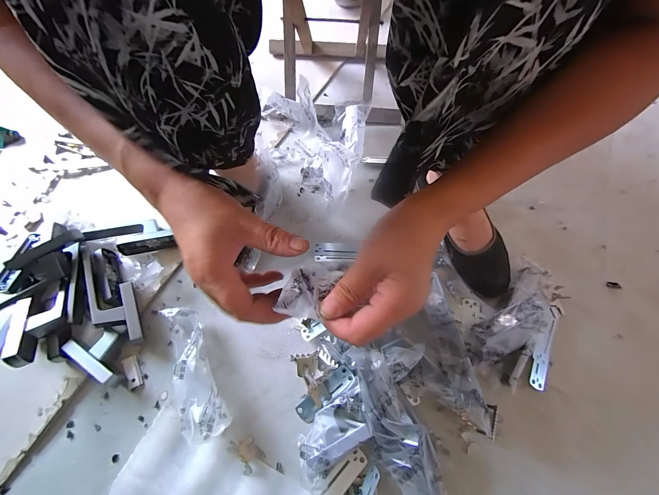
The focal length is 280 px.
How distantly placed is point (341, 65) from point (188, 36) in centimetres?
58.9

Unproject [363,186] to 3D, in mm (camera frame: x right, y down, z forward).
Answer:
(67, -122, 554)

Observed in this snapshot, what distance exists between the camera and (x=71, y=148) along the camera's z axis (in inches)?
23.34

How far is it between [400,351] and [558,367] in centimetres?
26.7

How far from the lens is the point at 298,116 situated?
56.8 centimetres

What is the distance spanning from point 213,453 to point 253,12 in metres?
0.500

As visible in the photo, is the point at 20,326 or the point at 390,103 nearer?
the point at 20,326

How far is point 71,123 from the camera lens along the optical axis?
232 mm

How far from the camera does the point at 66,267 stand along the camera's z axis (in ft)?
1.429

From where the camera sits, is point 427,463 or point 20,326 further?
point 20,326

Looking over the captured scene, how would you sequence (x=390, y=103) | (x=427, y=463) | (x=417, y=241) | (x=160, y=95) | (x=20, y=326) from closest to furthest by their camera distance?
(x=417, y=241) → (x=160, y=95) → (x=427, y=463) → (x=20, y=326) → (x=390, y=103)

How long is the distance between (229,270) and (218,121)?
0.560 feet

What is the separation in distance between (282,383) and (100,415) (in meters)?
0.264

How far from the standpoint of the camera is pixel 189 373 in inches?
14.66

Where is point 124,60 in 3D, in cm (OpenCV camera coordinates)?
(-15.0, -13.6, 20.4)

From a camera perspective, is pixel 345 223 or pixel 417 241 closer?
pixel 417 241

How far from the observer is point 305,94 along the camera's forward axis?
549 millimetres

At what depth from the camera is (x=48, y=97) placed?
0.229 metres

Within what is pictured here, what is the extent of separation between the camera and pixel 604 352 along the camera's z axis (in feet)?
1.388

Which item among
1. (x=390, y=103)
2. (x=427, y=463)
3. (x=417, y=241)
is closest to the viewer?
(x=417, y=241)

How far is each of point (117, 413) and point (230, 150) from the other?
40.8cm

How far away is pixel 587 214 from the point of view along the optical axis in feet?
1.721

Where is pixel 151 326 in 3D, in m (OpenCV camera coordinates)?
(-0.289, 0.129, 0.456)
